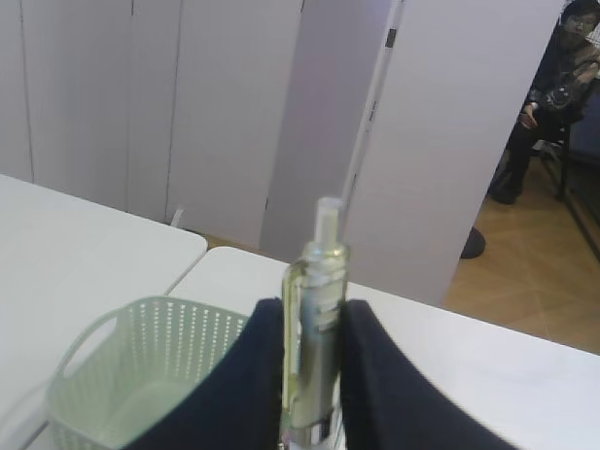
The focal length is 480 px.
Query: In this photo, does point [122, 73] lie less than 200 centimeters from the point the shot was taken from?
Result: Yes.
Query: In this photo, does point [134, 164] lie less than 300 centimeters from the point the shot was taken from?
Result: Yes.
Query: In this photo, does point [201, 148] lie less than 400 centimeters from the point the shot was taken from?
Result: Yes.
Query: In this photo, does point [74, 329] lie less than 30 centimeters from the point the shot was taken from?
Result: No.
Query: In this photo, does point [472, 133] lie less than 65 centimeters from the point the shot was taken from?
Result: No.
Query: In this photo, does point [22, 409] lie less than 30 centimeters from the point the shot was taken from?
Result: No.
